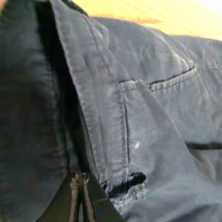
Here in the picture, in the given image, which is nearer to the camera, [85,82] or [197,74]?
[85,82]

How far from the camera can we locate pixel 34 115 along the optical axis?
118 mm

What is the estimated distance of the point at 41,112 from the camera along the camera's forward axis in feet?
0.395

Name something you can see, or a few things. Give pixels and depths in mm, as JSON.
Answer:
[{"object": "wide navy-blue denim shorts", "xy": [141, 117], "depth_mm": 125}]

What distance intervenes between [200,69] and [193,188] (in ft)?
0.427

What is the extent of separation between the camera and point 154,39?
17.4 centimetres

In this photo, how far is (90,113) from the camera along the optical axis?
0.102 meters

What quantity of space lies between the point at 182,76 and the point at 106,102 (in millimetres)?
107

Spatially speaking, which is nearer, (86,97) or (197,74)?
(86,97)

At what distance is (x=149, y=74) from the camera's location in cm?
16.7

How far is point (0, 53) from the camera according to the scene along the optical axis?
0.384ft

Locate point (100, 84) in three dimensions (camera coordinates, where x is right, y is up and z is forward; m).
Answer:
(-0.006, 0.014, 0.107)

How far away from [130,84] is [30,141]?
0.227 ft

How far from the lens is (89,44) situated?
107mm

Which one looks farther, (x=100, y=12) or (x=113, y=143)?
(x=100, y=12)

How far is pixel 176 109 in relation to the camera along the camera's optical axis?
0.594ft

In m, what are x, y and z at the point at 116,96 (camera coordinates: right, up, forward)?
(0.003, 0.008, 0.113)

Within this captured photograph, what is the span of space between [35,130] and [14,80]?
3.4 cm
